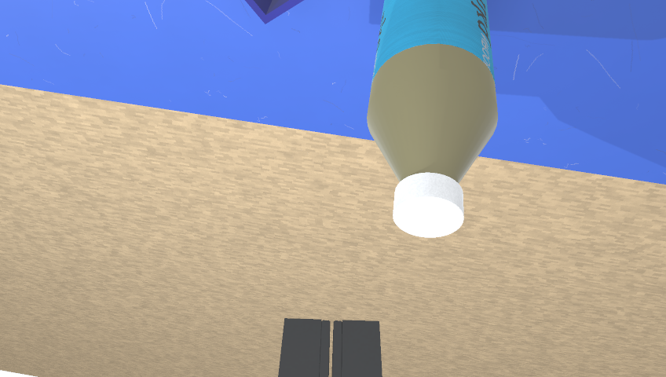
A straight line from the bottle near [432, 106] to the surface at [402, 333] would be 7.7 ft long.
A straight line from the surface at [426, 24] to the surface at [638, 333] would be 7.6 ft long.
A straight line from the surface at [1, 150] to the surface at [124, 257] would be 2.4 ft long.
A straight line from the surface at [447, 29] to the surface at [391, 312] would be 7.0 ft long.
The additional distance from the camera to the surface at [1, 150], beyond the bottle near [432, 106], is 4.8 ft.
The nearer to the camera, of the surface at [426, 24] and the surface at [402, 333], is the surface at [426, 24].
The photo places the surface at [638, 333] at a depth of 6.7 ft.
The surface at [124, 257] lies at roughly 7.2 ft from the camera.
